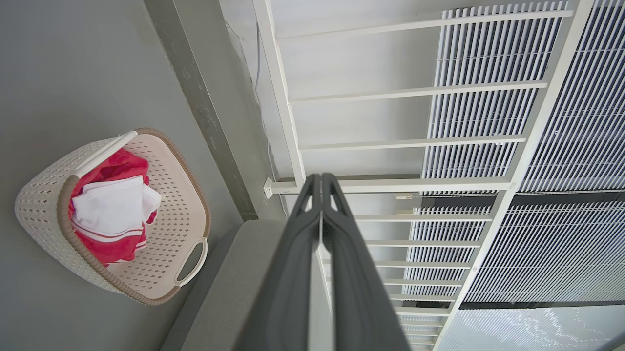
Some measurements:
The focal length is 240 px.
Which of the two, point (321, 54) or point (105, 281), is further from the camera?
point (321, 54)

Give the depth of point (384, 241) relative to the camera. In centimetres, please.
approx. 122.0 centimetres

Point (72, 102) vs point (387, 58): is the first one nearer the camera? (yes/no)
yes

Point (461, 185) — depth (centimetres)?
approx. 93.6 centimetres

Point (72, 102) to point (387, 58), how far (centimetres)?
approx. 93.4 centimetres

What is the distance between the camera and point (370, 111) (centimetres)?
approx. 105.4 centimetres

